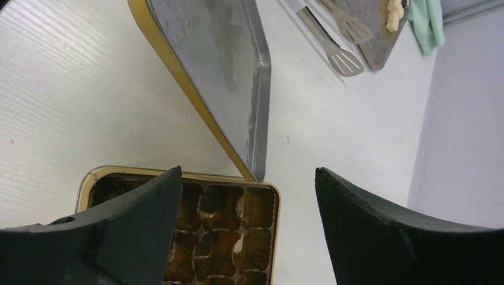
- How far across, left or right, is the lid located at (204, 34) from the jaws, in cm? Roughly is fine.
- 3 cm left, approximately.
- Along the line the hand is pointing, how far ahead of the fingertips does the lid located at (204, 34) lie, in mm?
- Approx. 72 mm.
